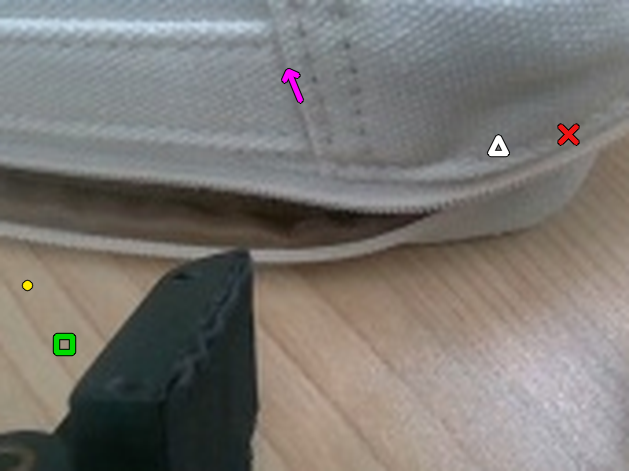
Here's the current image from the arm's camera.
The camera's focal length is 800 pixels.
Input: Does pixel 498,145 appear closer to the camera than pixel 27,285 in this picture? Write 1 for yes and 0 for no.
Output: 1
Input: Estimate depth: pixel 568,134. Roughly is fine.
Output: approximately 10 cm
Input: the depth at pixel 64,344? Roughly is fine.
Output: approximately 14 cm
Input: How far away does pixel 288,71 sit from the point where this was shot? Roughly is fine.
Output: approximately 9 cm
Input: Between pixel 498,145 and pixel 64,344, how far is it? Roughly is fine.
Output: approximately 8 cm
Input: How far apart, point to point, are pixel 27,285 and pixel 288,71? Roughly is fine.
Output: approximately 7 cm
